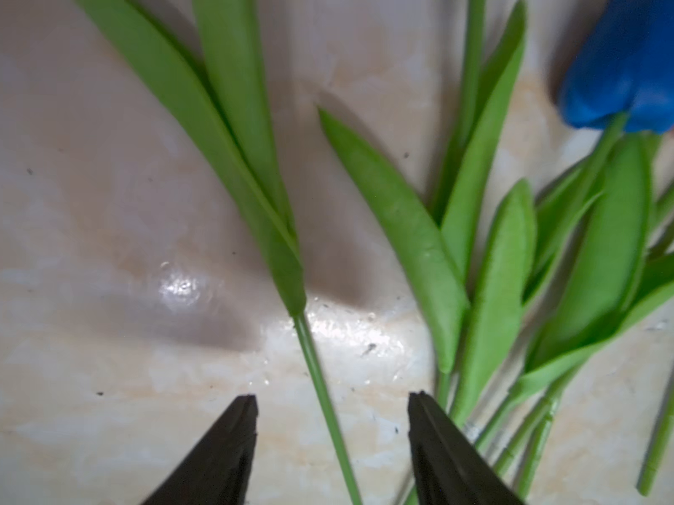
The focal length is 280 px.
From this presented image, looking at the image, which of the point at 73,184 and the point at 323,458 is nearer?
the point at 73,184

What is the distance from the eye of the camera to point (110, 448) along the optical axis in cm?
11.6

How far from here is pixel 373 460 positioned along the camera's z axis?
5.91 inches

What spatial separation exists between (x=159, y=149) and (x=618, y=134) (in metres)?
0.150

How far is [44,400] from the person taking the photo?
0.104m

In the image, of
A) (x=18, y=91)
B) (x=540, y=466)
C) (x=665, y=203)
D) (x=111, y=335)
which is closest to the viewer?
(x=18, y=91)

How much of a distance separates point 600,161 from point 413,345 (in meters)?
0.095

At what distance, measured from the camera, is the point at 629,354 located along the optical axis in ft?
0.545

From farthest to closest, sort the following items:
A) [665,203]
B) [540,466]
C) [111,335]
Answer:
[540,466] > [665,203] > [111,335]

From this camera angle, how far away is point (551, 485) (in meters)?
0.193

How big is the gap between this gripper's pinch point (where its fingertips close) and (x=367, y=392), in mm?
44

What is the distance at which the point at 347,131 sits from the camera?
0.291ft

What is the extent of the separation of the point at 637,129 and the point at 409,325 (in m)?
0.102

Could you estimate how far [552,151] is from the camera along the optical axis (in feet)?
0.377

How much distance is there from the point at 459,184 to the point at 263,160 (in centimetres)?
6.5

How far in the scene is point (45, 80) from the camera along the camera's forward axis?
0.076 m

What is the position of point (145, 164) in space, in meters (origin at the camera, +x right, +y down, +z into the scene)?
(-0.060, -0.026, 0.087)

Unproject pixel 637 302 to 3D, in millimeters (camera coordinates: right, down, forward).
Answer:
(122, 19, 119)

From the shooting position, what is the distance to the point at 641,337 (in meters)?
0.163

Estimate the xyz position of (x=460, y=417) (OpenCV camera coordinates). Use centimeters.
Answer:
(5.8, 7.3, 13.6)

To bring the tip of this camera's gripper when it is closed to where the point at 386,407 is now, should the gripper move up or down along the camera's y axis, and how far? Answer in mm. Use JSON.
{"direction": "down", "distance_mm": 22}

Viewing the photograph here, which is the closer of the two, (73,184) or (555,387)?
(73,184)

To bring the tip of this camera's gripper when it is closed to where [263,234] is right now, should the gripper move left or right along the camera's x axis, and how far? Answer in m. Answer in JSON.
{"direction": "left", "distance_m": 0.021}

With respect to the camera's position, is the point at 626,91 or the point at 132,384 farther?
the point at 132,384

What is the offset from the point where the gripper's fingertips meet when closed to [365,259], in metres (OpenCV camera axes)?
(0.013, -0.047, 0.017)

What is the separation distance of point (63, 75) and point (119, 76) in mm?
14

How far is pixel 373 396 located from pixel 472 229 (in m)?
0.085
